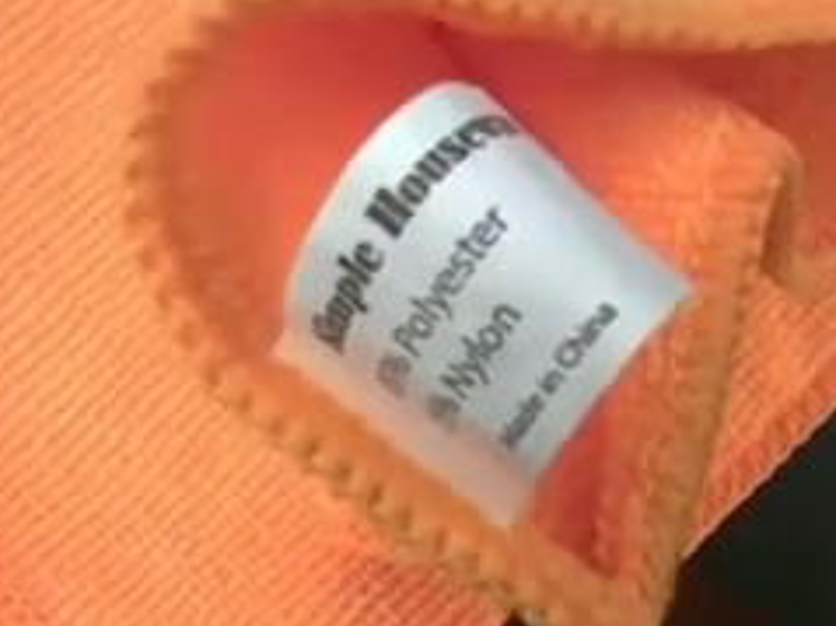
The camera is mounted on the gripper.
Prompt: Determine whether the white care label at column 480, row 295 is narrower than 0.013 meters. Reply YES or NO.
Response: NO

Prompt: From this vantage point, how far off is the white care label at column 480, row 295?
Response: 8.6 centimeters

